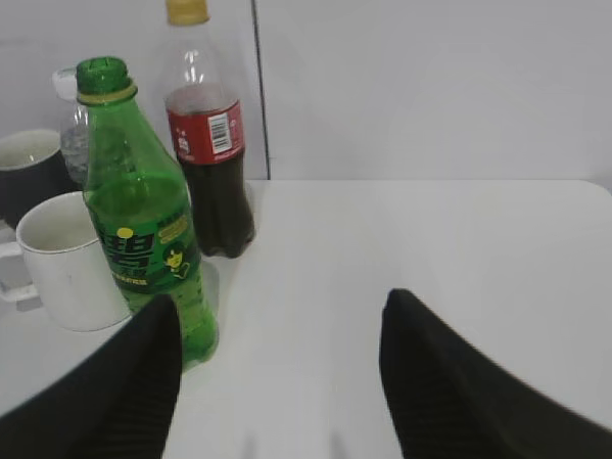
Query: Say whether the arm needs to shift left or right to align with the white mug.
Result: Left.
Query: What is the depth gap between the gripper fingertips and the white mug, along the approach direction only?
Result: Approx. 24.6cm.
